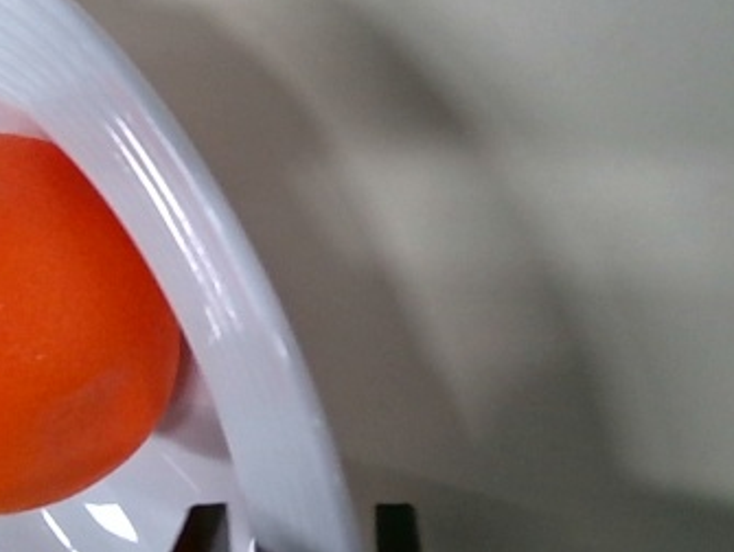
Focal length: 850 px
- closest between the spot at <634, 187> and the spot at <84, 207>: spot at <634, 187>
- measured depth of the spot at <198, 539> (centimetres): 14.6
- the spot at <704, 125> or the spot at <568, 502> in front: spot at <704, 125>
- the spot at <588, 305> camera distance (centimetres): 12.9
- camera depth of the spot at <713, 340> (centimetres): 11.8
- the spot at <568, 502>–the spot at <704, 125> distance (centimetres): 6.6
